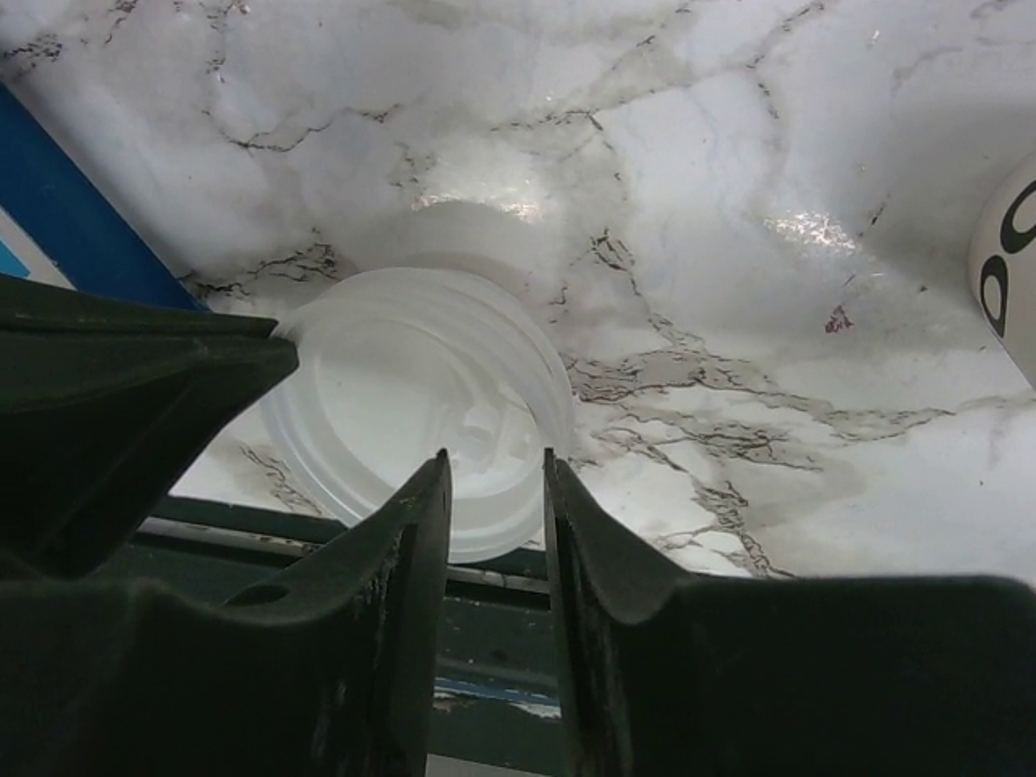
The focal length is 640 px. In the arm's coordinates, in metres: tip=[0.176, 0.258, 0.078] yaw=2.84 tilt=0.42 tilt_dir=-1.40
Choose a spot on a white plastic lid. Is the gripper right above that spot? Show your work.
White plastic lid: at (423, 363)
Spot straight below the gripper: (530, 387)
Error right in the picture ~ -0.033 m
Error up in the picture ~ 0.004 m
Picture right, in the arm's axes = (cos(yaw), sin(yaw)) = (cos(2.84), sin(2.84)) = (-0.955, 0.297)
Picture up, in the arm's axes = (-sin(yaw), cos(yaw)) = (-0.297, -0.955)
Move = error right * picture right + error up * picture up = -0.033 * (-0.955, 0.297) + 0.004 * (-0.297, -0.955) = (0.030, -0.014) m
New position = tip + move = (0.176, 0.258) + (0.030, -0.014) = (0.206, 0.244) m
Length of the move = sqrt(0.030**2 + (-0.014)**2) = 0.033 m
Lined up (within 0.02 m)? 0.033 >= 0.02, so no
